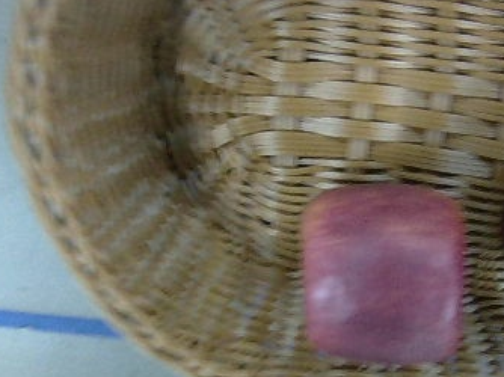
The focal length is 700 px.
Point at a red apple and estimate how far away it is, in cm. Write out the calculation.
Pixel: (381, 242)
Edge pixels: (383, 184), (383, 362)
Span in pixels = 362 − 184 = 178 px
Physical span ≈ 7.1 cm
Depth = focal length × physical span ÷ span in pixels = 700 × 7.1 ÷ 178 = 27.9 cm
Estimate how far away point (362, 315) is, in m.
0.268
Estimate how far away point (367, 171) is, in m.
0.324
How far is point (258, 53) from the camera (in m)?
0.304
